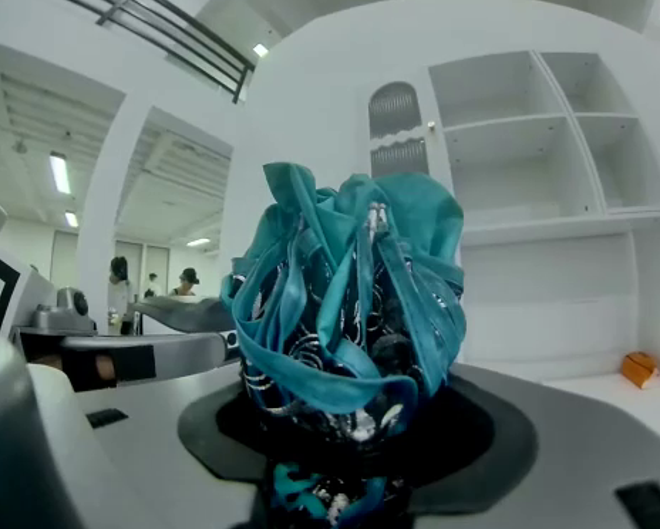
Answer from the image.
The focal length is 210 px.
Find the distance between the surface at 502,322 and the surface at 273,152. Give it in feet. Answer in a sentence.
The estimated distance from the surface at 273,152 to the surface at 502,322 is 5.4 ft.
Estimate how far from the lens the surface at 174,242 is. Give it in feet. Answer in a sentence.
In this image, the depth of the surface at 174,242 is roughly 13.6 ft.
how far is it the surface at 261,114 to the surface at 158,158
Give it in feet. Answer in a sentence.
The distance of the surface at 261,114 from the surface at 158,158 is about 4.6 ft.
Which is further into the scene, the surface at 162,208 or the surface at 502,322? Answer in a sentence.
Between the surface at 162,208 and the surface at 502,322, the greater distance from the camera belongs to the surface at 162,208.
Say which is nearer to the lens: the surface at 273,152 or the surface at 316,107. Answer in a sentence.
Between the surface at 273,152 and the surface at 316,107, the one more in the foreground is the surface at 316,107.
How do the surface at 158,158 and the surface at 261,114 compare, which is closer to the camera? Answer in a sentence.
In the depth comparison of the surface at 158,158 and the surface at 261,114, the closer one is the surface at 261,114.
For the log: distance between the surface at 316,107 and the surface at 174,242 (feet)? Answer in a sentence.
The distance of the surface at 316,107 from the surface at 174,242 is about 14.5 ft.
